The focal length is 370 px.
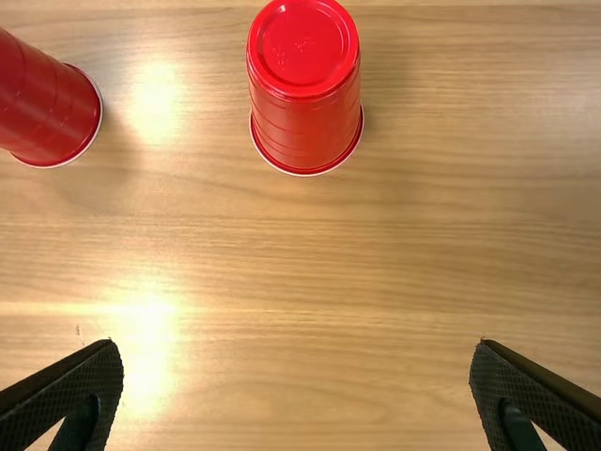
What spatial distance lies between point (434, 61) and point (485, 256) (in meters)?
0.17

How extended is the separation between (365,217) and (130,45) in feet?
0.85

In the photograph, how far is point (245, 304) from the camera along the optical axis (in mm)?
300

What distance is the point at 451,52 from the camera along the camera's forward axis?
31.0 centimetres

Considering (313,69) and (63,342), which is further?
(63,342)

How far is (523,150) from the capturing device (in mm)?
301

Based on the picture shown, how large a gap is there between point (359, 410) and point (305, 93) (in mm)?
242

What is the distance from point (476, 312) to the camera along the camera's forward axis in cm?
29.2

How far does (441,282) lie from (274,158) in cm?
17.0

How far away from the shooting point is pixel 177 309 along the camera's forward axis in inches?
11.90

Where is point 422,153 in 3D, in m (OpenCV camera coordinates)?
(0.107, -0.061, 0.304)

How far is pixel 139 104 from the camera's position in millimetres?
318

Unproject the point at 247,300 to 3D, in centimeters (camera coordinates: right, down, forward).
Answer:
(-3.9, 6.0, 30.1)

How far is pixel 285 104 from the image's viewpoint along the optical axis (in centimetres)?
20.8

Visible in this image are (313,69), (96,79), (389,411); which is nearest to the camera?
(313,69)

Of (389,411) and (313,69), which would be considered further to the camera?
(389,411)

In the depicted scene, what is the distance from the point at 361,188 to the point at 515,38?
186 millimetres

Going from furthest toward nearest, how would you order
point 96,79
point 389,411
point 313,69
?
1. point 96,79
2. point 389,411
3. point 313,69

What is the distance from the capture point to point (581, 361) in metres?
0.29

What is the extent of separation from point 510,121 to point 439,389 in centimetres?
22.8

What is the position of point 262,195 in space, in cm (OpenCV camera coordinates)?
(-2.7, -2.6, 30.7)

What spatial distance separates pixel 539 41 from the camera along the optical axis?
30.7 cm
